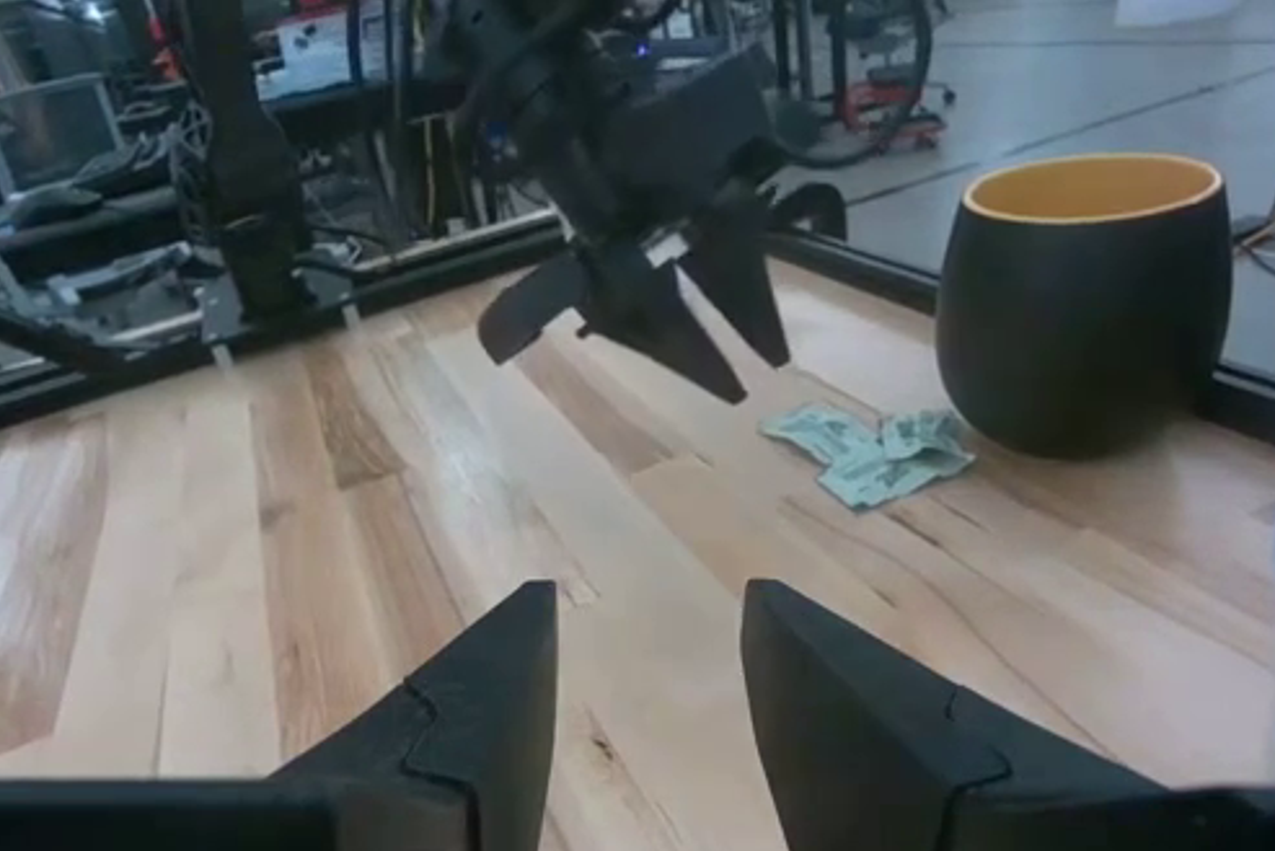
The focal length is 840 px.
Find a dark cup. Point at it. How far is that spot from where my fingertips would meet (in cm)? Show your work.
Where the fingertips would meet: pixel (653, 610), depth ≈ 10.9 cm
Dark cup: pixel (1082, 306), depth ≈ 30.4 cm
Ahead = object depth - fingertip depth = 30.4 - 10.9 = 19.5 cm
Right of the fingertips ≈ 17.6 cm
Down from the fingertips ≈ -7.7 cm
Straight-line distance = sqrt(ahead^2 + right^2 + down^2) = sqrt(19.5^2 + 17.6^2 + (-7.7)^2) = 27.4 cm
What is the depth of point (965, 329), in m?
0.345
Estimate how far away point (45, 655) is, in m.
0.381
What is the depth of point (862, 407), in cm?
42.8
